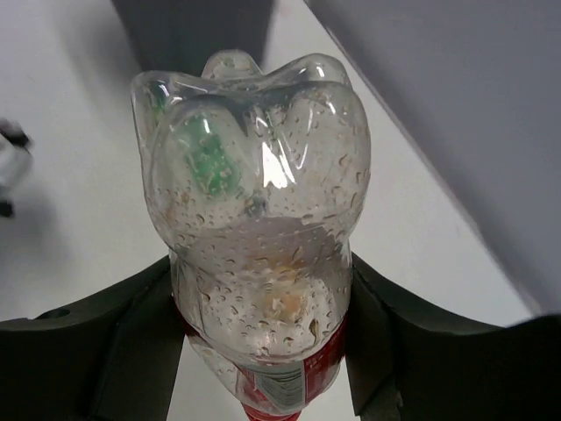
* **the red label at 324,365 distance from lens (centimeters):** 11.0
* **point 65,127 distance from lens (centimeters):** 50.0
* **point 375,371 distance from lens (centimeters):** 9.0
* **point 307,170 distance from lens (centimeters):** 8.9
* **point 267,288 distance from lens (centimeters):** 9.4
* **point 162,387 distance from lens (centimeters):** 10.8
